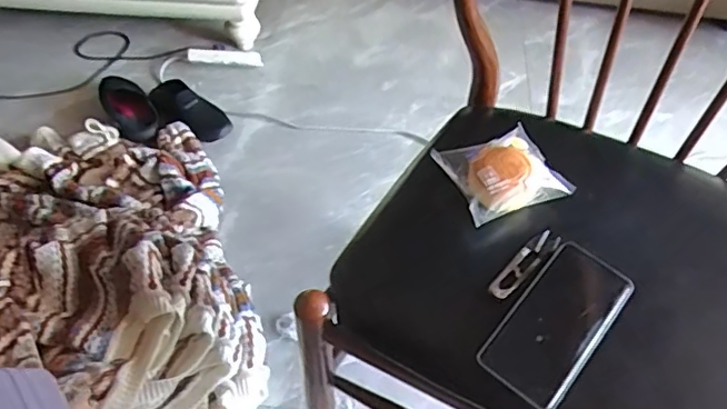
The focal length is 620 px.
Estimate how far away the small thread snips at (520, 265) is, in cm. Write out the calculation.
Endpoints: (493, 296), (557, 236)
Actual span ≈ 8.7 cm
Apparent span = √((557 - 493)² + (296 - 236)²) = 88 px
Distance = focal length · actual span / apparent span = 620 · 8.7 / 88 = 61.3 cm
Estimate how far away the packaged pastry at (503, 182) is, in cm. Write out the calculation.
Endpoints: (472, 221), (575, 186)
Actual span ≈ 11.6 cm
Apparent span = √((575 - 472)² + (221 - 186)²) = 109 px
Distance = focal length · actual span / apparent span = 620 · 11.6 / 109 = 66.0 cm
